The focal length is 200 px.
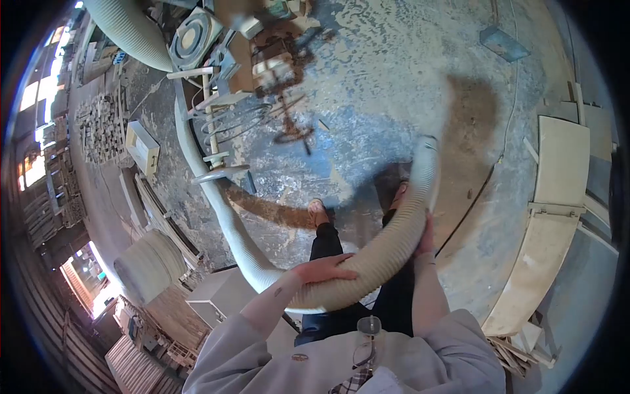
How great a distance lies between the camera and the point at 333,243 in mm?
1097

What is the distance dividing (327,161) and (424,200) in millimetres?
637

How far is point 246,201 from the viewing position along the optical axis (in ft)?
4.530

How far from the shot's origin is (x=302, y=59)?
0.934m

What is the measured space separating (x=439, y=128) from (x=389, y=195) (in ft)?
1.577

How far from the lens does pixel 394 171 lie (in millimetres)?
1060

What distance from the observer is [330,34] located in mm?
842

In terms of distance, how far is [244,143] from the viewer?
123.1 centimetres

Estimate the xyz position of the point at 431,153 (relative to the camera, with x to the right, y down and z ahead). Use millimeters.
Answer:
(502, -197, 765)

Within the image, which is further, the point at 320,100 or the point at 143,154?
the point at 143,154

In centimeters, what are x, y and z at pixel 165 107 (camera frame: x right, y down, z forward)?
(-136.0, -82.4, 130.5)

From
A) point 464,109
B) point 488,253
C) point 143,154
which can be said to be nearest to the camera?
point 464,109

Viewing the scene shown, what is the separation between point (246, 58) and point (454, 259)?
160.6cm

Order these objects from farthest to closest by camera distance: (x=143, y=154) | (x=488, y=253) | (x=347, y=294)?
(x=143, y=154) → (x=488, y=253) → (x=347, y=294)

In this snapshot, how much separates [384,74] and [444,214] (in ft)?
2.795

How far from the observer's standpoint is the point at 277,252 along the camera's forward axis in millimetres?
1511

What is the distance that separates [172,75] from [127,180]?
7.372ft

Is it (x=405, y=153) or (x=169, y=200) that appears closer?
(x=405, y=153)

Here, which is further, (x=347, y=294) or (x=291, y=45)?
(x=291, y=45)

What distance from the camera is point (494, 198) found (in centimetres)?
91.2

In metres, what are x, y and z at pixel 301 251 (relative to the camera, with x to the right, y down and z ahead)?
(-0.110, 0.389, 1.449)

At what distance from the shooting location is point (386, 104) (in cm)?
92.7

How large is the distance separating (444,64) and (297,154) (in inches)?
40.11
